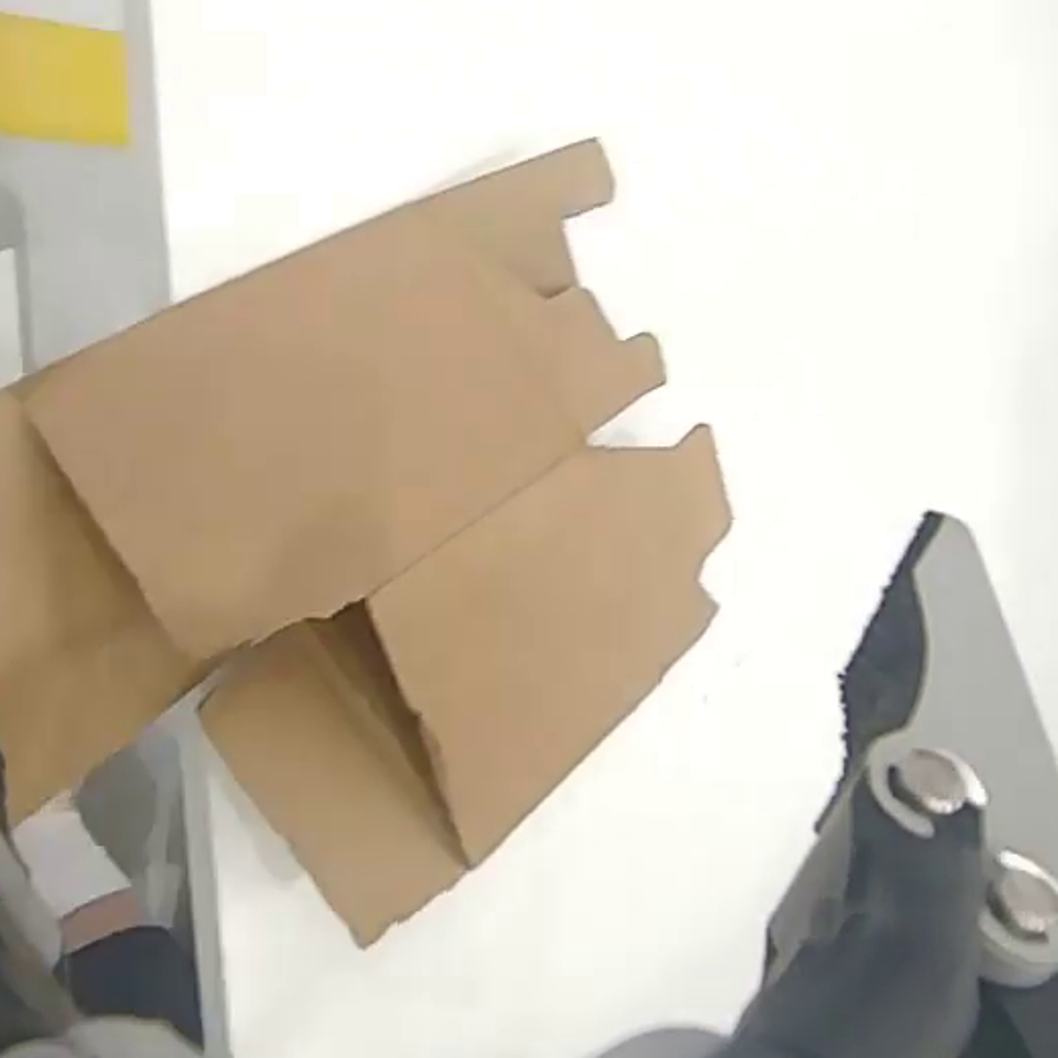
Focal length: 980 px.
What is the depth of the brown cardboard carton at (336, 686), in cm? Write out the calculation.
Real size ≈ 15.1 cm
Edges: (179, 305), (425, 900)
Apparent size = sqrt((425 - 179)^2 + (900 - 305)^2) = 644 px
Depth = focal length * real size / apparent size = 980 * 15.1 / 644 = 23.0 cm
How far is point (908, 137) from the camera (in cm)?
42.6
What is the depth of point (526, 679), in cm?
24.8
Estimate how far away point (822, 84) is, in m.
0.374
